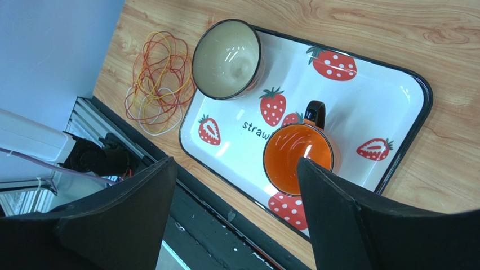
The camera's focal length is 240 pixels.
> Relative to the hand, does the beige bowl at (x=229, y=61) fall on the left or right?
left
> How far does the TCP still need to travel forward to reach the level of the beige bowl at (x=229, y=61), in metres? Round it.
~0.30 m
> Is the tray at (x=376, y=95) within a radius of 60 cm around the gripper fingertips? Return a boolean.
true
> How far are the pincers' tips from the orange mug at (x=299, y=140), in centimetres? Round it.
~22 cm
